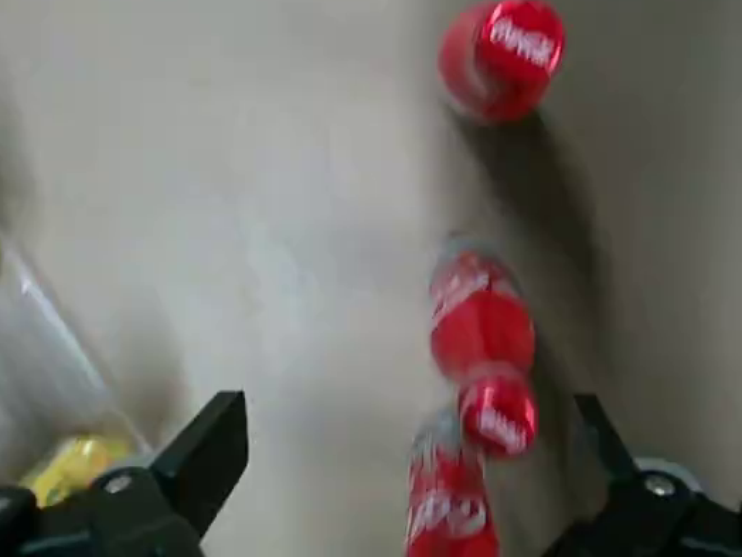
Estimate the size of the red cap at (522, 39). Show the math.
Physical size ≈ 2.8 cm
Endpoints: (500, 77), (546, 2)
Size in the image = √((546 − 500)² + (77 − 2)²) = 88 px
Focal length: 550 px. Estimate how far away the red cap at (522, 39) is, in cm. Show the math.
Depth = focal length × physical size ÷ size in the image = 550 × 2.8 ÷ 88 = 17.5 cm
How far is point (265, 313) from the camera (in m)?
0.39
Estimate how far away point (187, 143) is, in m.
0.36
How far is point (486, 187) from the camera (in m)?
0.37
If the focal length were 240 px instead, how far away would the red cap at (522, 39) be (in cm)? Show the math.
Depth = focal length × physical size ÷ size in the image = 240 × 2.8 ÷ 88 = 7.6 cm
